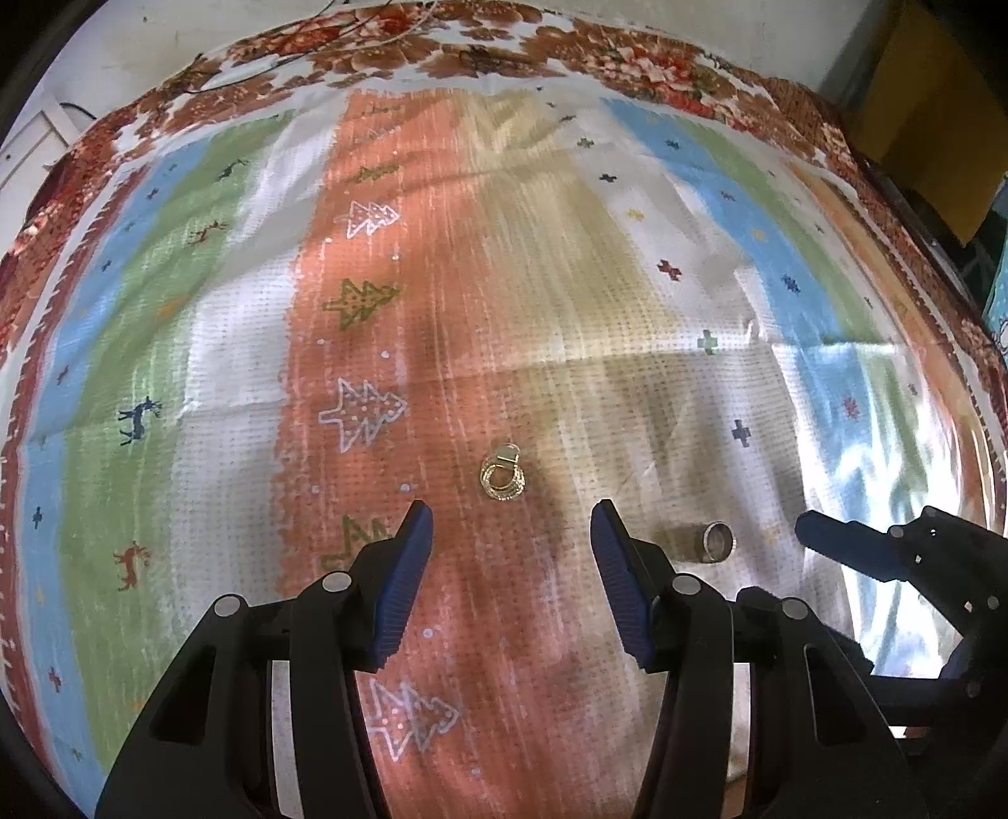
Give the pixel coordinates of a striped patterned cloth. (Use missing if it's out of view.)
[630, 302]
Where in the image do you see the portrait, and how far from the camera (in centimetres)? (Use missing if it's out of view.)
missing
